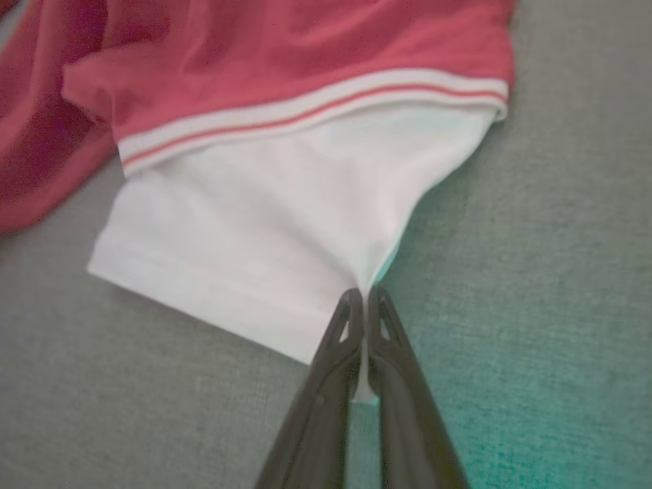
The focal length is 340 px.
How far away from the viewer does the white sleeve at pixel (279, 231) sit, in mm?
128 millimeters
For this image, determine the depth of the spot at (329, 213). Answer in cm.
12.2 centimeters
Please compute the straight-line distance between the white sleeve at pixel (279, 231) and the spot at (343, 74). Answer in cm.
7.3 centimeters
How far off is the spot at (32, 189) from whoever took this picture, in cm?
17.6 centimeters
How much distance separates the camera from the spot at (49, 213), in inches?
7.3 inches
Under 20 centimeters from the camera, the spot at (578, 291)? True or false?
true
